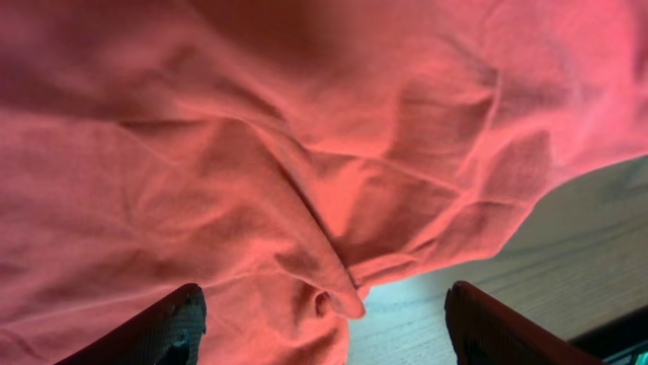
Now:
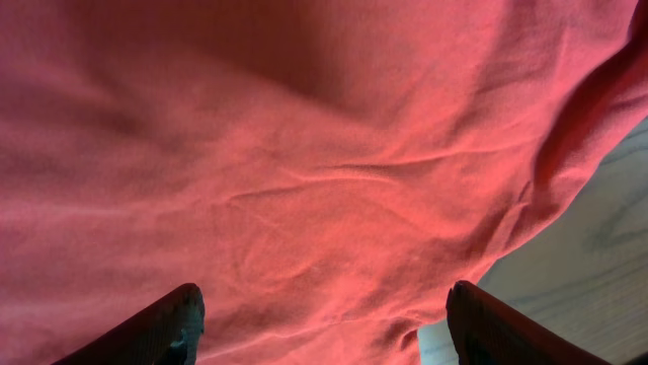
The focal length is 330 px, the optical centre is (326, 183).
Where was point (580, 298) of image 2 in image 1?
[585, 251]
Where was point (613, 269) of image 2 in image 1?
[622, 222]
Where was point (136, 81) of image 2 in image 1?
out of view
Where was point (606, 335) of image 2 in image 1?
[605, 289]
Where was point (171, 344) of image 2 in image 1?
on the gripper
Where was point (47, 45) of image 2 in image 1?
out of view
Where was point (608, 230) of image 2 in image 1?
[624, 181]
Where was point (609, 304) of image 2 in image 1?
[612, 259]
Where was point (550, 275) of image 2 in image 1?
[558, 226]
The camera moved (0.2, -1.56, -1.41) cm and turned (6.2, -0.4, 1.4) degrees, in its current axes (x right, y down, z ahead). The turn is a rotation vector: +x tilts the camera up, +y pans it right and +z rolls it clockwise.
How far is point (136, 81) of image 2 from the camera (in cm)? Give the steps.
Same point in image 1: out of view, so can't triangulate
Estimated depth ~ 12.9 cm
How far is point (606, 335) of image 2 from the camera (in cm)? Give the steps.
Same point in image 1: (605, 289)
Lens distortion: small
With the camera's turn undone = (605, 289) rotated by (-6.2, 0.4, -1.4) degrees = (624, 323)
Parallax in x = 624 - 606 = 18 px
Pixels from centre = 624 - 326 = 298 px
Depth = (focal length * move right - pixels from centre * move ahead) / parallax = (330 * 0.2 - 298 * (-1.41)) / 18 = (66 - (-420.18)) / 18 = 486.18 / 18 = 27.0 cm
